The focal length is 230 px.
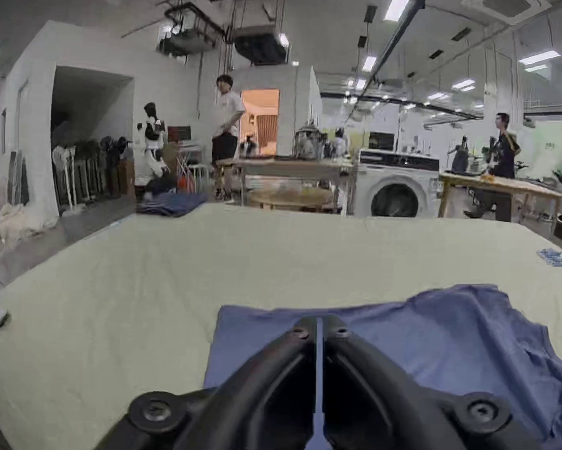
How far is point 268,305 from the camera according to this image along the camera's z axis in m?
0.449

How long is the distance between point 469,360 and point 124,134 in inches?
227.15

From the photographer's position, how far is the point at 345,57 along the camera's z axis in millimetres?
6768

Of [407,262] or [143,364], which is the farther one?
[407,262]

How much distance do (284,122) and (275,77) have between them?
1.375 meters

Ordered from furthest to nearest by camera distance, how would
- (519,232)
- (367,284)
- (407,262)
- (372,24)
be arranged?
(372,24), (519,232), (407,262), (367,284)

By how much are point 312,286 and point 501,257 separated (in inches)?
27.10

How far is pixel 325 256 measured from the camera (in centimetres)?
64.7

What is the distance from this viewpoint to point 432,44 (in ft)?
18.506

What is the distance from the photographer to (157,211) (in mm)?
912

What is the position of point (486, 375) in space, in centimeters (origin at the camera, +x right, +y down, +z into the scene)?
(32.1, 25.9, 22.0)

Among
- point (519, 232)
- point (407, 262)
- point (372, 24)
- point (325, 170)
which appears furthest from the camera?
point (372, 24)

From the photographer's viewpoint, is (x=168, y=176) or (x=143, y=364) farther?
(x=168, y=176)

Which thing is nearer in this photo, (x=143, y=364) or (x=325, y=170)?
(x=143, y=364)

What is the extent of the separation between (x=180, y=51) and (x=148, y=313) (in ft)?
22.422

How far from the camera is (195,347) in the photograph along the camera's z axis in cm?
33.9

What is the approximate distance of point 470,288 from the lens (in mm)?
382

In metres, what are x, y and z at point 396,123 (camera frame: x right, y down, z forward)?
(4.053, -3.674, 7.006)

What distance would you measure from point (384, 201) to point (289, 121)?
5342 mm

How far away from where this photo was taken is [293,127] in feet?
20.029

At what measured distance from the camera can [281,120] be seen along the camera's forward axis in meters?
6.100

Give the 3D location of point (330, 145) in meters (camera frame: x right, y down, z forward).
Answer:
(0.616, -1.030, 2.809)

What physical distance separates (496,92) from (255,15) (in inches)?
304.54
